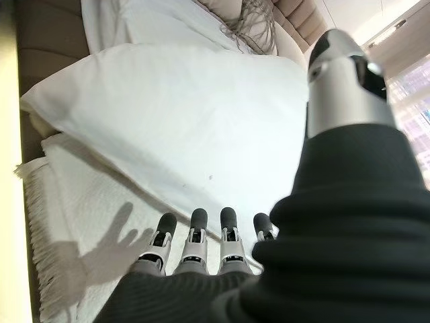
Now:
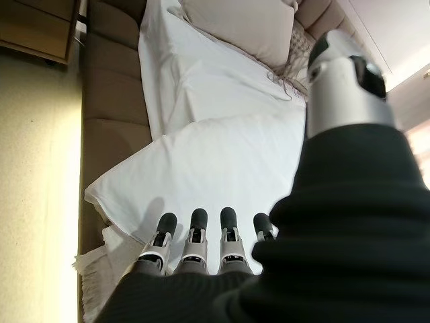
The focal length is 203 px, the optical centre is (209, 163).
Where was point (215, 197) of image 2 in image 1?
[143, 97]
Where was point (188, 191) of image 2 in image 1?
[117, 91]
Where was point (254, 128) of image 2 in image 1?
[186, 49]
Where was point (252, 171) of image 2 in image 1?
[180, 82]
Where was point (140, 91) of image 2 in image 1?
[80, 27]
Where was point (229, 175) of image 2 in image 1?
[158, 83]
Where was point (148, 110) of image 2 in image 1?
[89, 46]
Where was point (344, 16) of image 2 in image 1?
out of view
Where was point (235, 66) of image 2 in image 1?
[183, 9]
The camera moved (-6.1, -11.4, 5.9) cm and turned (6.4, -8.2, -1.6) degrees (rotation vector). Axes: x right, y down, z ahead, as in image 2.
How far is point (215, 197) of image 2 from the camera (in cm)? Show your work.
Match in image 1: (143, 97)
Lens distortion: small
Corrected for the turn = (143, 97) rotated by (-6.4, 8.2, 1.6) degrees = (177, 122)
Parallax in y = 122 - 197 = -75 px
Pixels from centre = 122 - 163 = -41 px
Depth = (focal length × move down - pixels from centre × move ahead) / parallax = (203 × (-11.4) - (-41) × 5.9) / (-75) = (-2314.2 - (-241.9)) / (-75) = -2072.3 / (-75) = 27.6 cm
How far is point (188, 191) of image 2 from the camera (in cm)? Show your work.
Match in image 1: (117, 91)
Lens distortion: small
Corrected for the turn = (117, 91) rotated by (-6.4, 8.2, 1.6) degrees = (154, 117)
Parallax in y = 117 - 191 = -74 px
Pixels from centre = 117 - 163 = -46 px
Depth = (focal length × move down - pixels from centre × move ahead) / parallax = (203 × (-11.4) - (-46) × 5.9) / (-74) = (-2314.2 - (-271.4)) / (-74) = -2042.8 / (-74) = 27.6 cm
